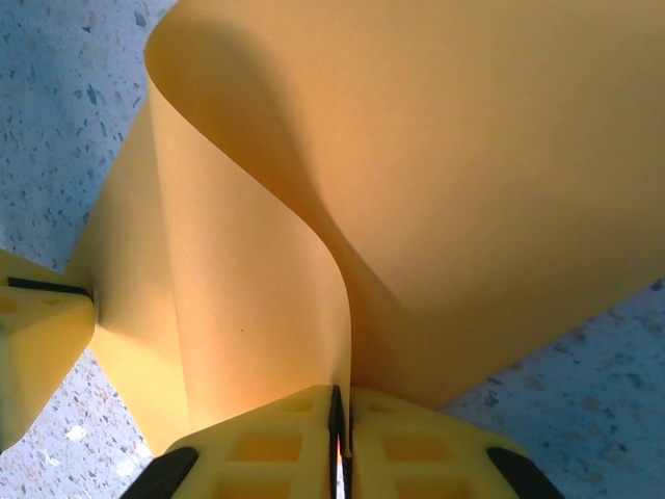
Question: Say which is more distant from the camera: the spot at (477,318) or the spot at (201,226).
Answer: spot at (201,226)

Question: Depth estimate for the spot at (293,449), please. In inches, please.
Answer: 2.8

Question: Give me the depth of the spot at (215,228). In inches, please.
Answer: 3.7

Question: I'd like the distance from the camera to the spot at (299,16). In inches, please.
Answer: 3.0

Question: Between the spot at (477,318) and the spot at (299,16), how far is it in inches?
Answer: 2.6

